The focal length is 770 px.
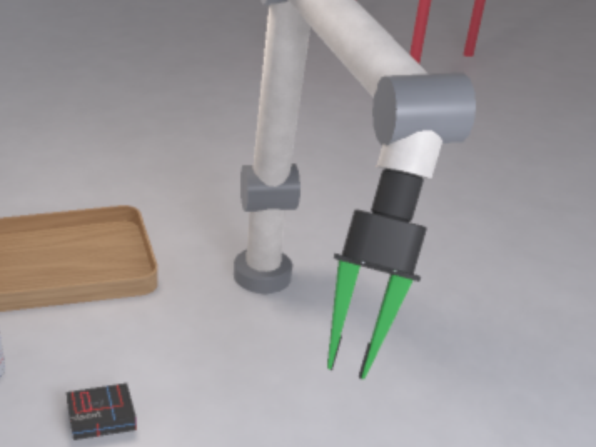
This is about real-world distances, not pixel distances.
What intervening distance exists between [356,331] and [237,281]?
0.696 feet

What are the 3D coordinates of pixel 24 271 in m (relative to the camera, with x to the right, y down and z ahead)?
(-0.478, 0.084, 1.296)

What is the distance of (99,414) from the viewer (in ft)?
3.30

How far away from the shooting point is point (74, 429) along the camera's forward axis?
0.98 meters

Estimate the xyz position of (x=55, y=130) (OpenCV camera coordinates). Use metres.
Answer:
(-0.577, -0.225, 1.786)

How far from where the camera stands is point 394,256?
866 millimetres

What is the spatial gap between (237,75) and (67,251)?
0.95m

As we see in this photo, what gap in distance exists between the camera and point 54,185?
5.128 feet

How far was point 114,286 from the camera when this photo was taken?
1.25 metres

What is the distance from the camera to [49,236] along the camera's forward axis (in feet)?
4.58

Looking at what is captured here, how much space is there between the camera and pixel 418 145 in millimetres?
858

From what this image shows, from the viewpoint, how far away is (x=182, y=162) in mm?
1695

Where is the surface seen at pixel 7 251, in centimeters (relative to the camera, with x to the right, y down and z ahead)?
(-52.8, 5.0, 134.2)

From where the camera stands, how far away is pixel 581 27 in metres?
2.64
